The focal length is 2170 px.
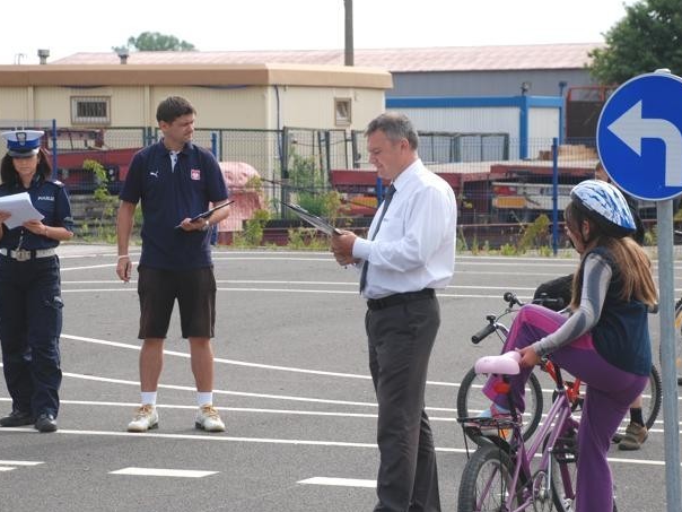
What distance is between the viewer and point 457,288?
27.4 meters

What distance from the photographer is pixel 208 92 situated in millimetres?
51506

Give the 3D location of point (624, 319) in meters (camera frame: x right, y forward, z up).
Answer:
(1.15, 8.76, -0.25)

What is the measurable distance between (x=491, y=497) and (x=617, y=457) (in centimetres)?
406

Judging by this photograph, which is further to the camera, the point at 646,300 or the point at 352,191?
the point at 352,191

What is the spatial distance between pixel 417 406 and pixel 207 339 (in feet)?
13.7

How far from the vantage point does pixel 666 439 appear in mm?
8563

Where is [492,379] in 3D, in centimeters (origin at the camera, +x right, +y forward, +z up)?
(64, 919, -52)

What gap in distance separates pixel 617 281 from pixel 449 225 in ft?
3.55

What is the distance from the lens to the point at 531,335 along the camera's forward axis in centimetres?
948

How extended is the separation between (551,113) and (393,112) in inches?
2468

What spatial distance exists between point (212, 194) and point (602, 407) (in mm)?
5297

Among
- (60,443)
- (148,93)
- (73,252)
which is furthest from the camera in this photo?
(148,93)

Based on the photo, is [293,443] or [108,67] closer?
[293,443]

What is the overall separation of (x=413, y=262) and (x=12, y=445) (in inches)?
175

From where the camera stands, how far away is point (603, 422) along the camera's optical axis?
29.0 feet

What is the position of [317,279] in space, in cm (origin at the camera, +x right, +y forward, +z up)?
(-31, 2923, -32)

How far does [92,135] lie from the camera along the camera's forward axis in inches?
1899

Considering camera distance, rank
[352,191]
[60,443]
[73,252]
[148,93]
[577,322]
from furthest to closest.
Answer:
1. [148,93]
2. [352,191]
3. [73,252]
4. [60,443]
5. [577,322]

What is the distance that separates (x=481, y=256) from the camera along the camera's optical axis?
1416 inches

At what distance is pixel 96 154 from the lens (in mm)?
45567

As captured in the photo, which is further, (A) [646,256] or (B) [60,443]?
(B) [60,443]

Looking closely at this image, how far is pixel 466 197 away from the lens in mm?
40370
